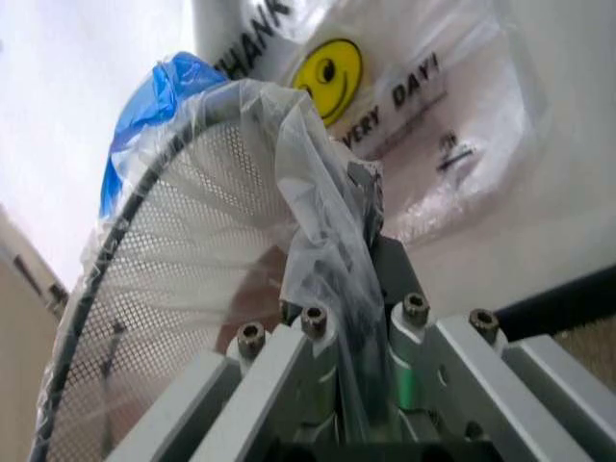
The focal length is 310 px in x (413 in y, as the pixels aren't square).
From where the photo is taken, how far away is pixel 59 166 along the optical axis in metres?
0.603

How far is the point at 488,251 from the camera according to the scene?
1.342 feet

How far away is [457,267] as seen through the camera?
1.410 ft

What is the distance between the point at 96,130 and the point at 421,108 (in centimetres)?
53.1

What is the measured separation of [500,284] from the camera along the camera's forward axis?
1.378 feet

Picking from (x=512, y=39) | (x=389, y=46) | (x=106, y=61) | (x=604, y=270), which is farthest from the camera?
(x=106, y=61)

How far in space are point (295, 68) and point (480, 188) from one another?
21.9cm

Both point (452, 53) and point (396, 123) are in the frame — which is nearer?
point (452, 53)

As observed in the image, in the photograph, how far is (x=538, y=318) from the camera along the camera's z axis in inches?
16.31

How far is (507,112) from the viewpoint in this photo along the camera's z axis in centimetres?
27.3

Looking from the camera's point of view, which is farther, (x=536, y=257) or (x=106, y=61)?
(x=106, y=61)

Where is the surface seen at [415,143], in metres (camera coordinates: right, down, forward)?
(0.121, -0.073, 0.341)

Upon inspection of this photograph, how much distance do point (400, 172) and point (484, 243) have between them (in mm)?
147

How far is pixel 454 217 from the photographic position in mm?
345

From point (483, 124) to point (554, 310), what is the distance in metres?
0.245

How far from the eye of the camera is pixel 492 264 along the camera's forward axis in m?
0.413

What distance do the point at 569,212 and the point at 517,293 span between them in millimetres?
99

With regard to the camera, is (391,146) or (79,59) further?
(79,59)

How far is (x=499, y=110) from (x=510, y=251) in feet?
0.596

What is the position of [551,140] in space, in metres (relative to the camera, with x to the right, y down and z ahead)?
(0.275, -0.078, 0.345)

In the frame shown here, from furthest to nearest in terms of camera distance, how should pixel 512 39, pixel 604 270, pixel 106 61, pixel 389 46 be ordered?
1. pixel 106 61
2. pixel 604 270
3. pixel 389 46
4. pixel 512 39

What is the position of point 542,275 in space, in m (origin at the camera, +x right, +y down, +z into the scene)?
(0.306, 0.041, 0.398)

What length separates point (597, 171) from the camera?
33.9cm
